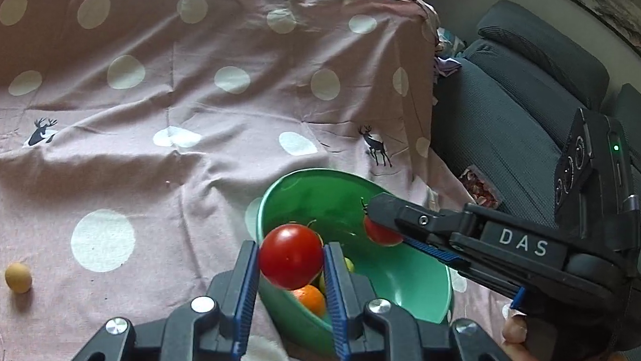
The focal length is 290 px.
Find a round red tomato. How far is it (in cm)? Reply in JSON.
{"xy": [291, 263], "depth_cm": 11.4}
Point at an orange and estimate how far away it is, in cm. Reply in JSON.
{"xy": [311, 299], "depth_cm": 23.0}
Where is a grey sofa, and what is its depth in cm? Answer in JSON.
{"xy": [520, 114], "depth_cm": 66.8}
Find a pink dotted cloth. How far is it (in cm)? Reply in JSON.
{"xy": [151, 176], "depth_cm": 29.2}
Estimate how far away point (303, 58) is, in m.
0.59
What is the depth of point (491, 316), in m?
0.36
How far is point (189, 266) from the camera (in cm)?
24.2
